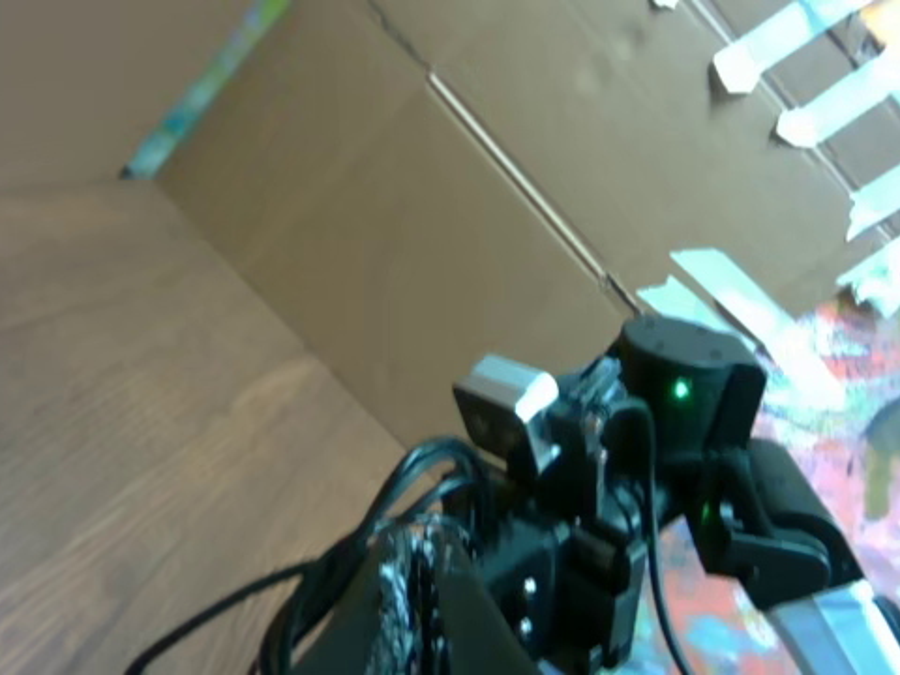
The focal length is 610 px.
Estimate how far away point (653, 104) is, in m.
0.804
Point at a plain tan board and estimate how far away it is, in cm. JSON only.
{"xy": [342, 190], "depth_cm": 92.5}
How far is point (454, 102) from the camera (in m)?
0.853
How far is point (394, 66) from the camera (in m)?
0.854
